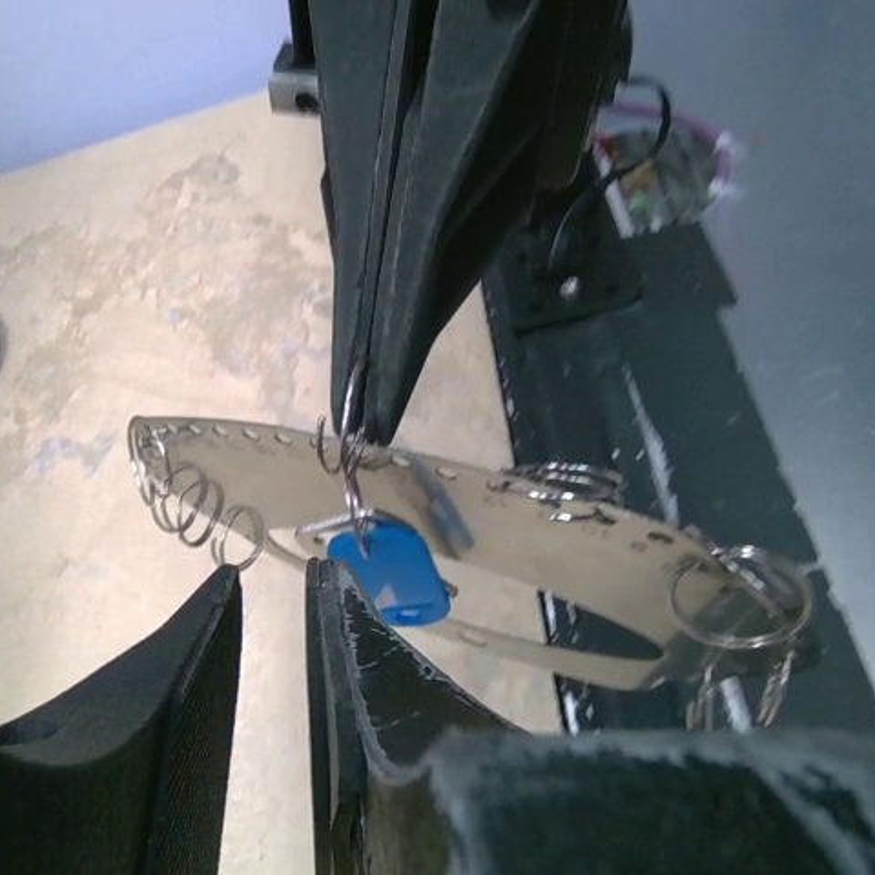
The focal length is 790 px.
### Robot, how far are your fingertips from the bright blue plastic tag at 396,569? Give it in centimeters.
approx. 3 centimetres

